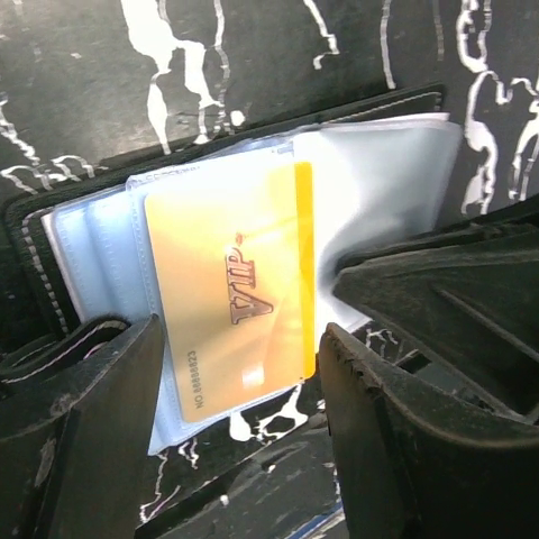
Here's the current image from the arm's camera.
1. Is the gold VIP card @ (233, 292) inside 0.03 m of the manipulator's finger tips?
Yes
